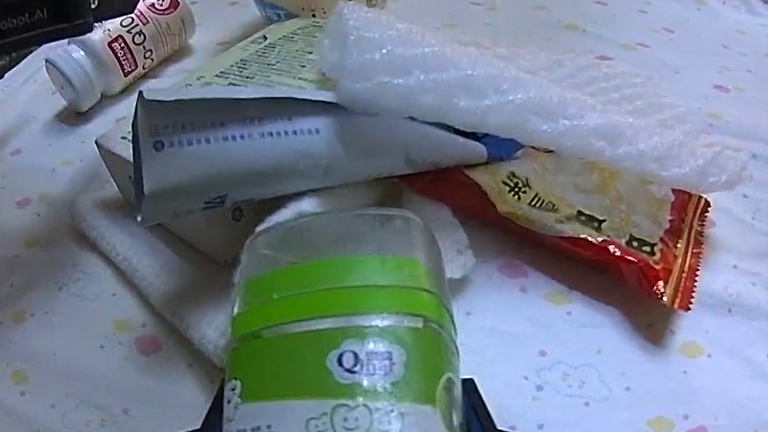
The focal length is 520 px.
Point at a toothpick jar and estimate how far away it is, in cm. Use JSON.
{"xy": [344, 388], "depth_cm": 8.5}
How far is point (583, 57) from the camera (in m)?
0.232
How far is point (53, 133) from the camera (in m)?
0.249
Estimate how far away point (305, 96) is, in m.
0.126
